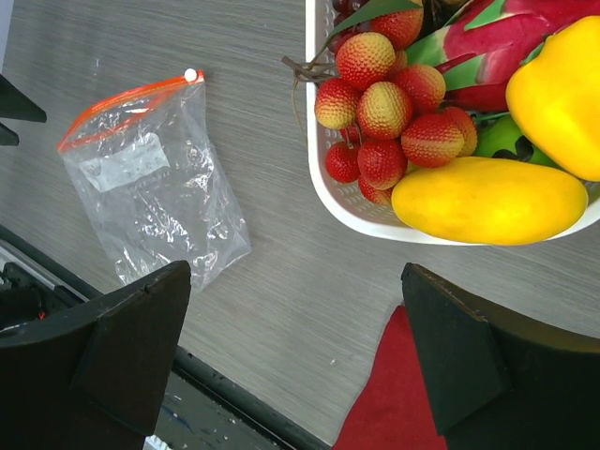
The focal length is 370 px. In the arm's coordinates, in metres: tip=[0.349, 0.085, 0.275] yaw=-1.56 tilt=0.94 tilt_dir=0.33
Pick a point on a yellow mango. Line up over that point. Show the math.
Yellow mango: at (472, 201)
Where the gripper would land: (396, 242)
Error right in the image ≈ 0.069 m
Error up in the image ≈ 0.033 m
Image right, in the arm's axes = (cos(yaw), sin(yaw)) = (cos(-1.56), sin(-1.56)) = (0.011, -1.000)
Image up, in the arm's axes = (-sin(yaw), cos(yaw)) = (1.000, 0.011)
Move = error right × image right + error up × image up = 0.069 × (0.011, -1.000) + 0.033 × (1.000, 0.011) = (0.034, -0.069) m
Goal = tip + move = (0.349, 0.085) + (0.034, -0.069) = (0.383, 0.016) m
Length of the move = √(0.034² + (-0.069)²) = 0.077 m
Already lined up (within 0.02 m)? 0.077 ≥ 0.02, so no
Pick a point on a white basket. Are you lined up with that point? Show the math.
White basket: at (371, 219)
Where the gripper would land: (396, 242)
Error right in the image ≈ -0.008 m
Error up in the image ≈ 0.022 m
Image right, in the arm's axes = (cos(yaw), sin(yaw)) = (cos(-1.56), sin(-1.56)) = (0.011, -1.000)
Image up, in the arm's axes = (-sin(yaw), cos(yaw)) = (1.000, 0.011)
Move = error right × image right + error up × image up = -0.008 × (0.011, -1.000) + 0.022 × (1.000, 0.011) = (0.022, 0.008) m
Goal = tip + move = (0.349, 0.085) + (0.022, 0.008) = (0.371, 0.093) m
Length of the move = √(0.022² + 0.008²) = 0.023 m
Lined up (within 0.02 m)? 0.023 ≥ 0.02, so no
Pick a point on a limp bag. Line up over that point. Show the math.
Limp bag: at (146, 173)
Where the gripper would land: (396, 242)
Error right in the image ≈ -0.350 m
Error up in the image ≈ 0.089 m
Image right, in the arm's axes = (cos(yaw), sin(yaw)) = (cos(-1.56), sin(-1.56)) = (0.011, -1.000)
Image up, in the arm's axes = (-sin(yaw), cos(yaw)) = (1.000, 0.011)
Move = error right × image right + error up × image up = -0.350 × (0.011, -1.000) + 0.089 × (1.000, 0.011) = (0.085, 0.351) m
Goal = tip + move = (0.349, 0.085) + (0.085, 0.351) = (0.434, 0.436) m
Length of the move = √(0.085² + 0.351²) = 0.361 m
Already lined up (within 0.02 m)? 0.361 ≥ 0.02, so no
